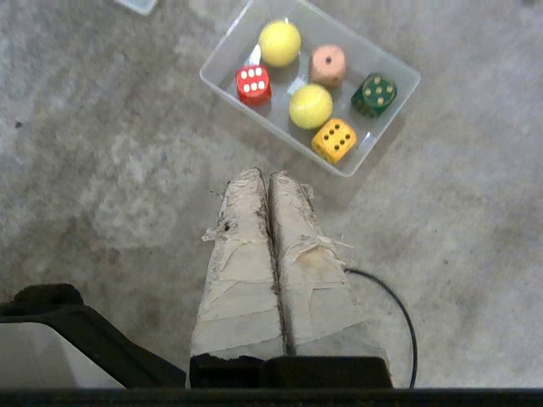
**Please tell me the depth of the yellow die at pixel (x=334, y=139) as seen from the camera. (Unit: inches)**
20.2 in

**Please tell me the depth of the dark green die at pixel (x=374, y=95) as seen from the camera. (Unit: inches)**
20.3 in

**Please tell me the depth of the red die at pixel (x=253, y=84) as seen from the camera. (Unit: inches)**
20.8 in

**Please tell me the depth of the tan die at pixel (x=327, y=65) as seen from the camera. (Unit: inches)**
20.5 in

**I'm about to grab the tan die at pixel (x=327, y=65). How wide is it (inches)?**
2.0 in

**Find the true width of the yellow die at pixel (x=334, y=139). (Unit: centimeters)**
5.8 cm

